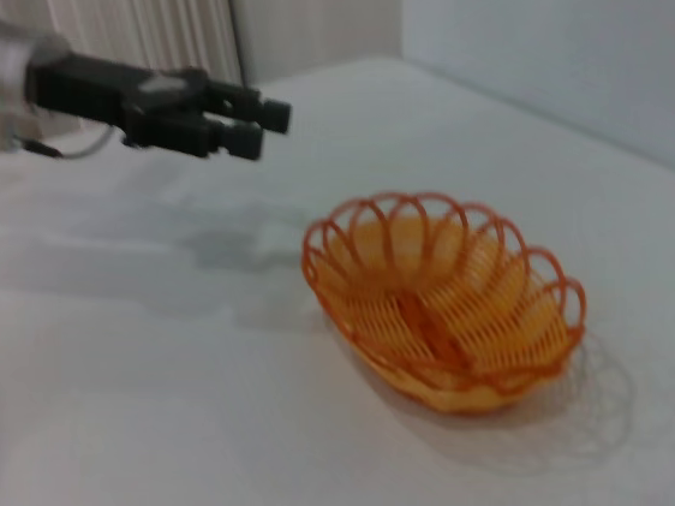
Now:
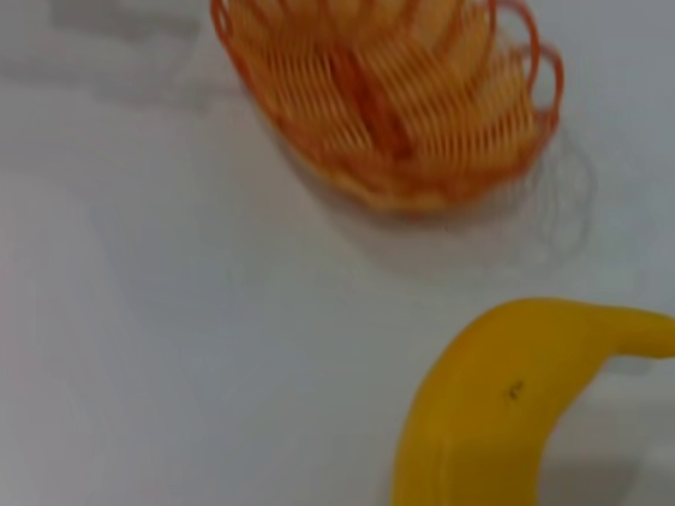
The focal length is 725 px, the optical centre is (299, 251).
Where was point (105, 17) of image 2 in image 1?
[220, 278]
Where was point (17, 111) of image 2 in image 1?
[150, 348]
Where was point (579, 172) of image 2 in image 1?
[619, 380]
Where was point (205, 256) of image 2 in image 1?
[297, 453]
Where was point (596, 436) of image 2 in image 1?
out of view
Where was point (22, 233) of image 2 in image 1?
[149, 439]
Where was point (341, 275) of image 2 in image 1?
[413, 467]
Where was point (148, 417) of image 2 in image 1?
out of view
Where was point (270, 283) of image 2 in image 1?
[352, 474]
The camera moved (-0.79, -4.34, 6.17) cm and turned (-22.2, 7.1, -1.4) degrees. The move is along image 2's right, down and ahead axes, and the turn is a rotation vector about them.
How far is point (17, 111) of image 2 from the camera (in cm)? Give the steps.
In image 1: (150, 348)
Lens distortion: small
Without the rotation = (150, 348) rotated by (22.2, -7.1, 1.4) degrees = (48, 55)
Disparity in y = 55 − 111 = -56 px
Pixels from centre = 55 − 251 = -196 px
Depth = (focal length × move down − pixels from centre × move ahead) ÷ disparity = (725 × (-4.34) − (-196) × 6.17) ÷ (-56) = (-3146.5 − (-1209.32)) ÷ (-56) = -1937.18 ÷ (-56) = 34.6 cm
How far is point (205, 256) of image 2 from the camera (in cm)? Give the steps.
In image 1: (297, 453)
Lens distortion: small
Without the rotation = (297, 453) rotated by (22.2, -7.1, 1.4) degrees = (206, 166)
Disparity in y = 166 − 256 = -90 px
Pixels from centre = 166 − 251 = -85 px
Depth = (focal length × move down − pixels from centre × move ahead) ÷ disparity = (725 × (-4.34) − (-85) × 6.17) ÷ (-90) = (-3146.5 − (-524.45)) ÷ (-90) = -2622.05 ÷ (-90) = 29.1 cm
